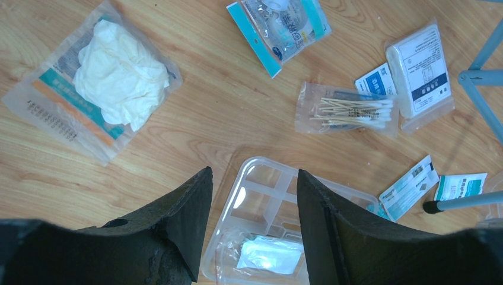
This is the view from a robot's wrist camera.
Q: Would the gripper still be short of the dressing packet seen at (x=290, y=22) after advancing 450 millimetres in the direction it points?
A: Nope.
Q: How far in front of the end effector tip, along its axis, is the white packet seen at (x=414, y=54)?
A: 196 millimetres.
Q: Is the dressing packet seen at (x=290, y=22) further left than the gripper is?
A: Nope.
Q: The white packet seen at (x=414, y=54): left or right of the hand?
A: Right.
